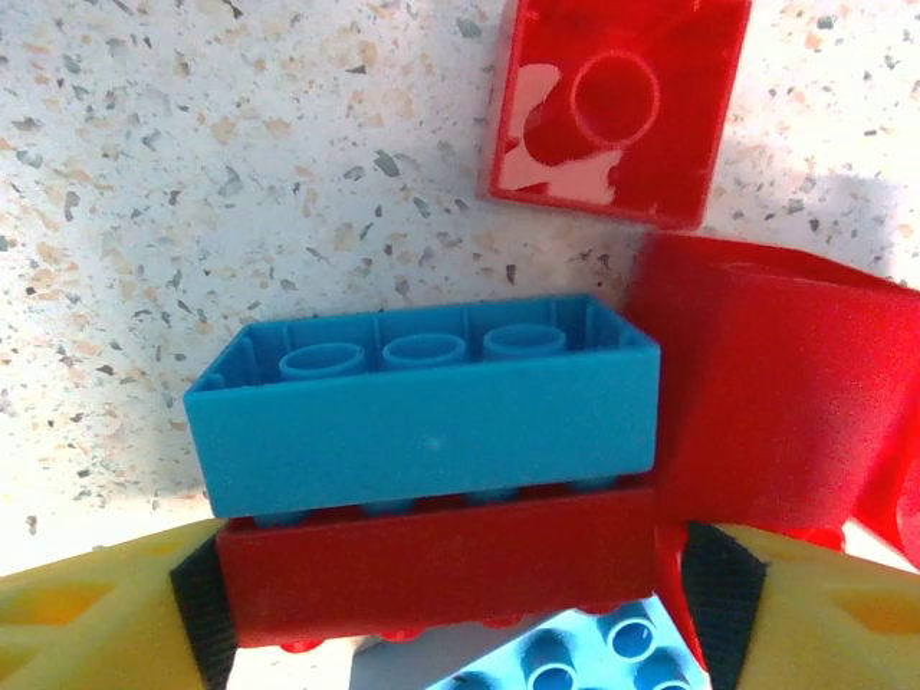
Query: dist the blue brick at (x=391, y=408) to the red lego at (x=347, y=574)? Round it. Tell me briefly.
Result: Best guess: 1 inch.
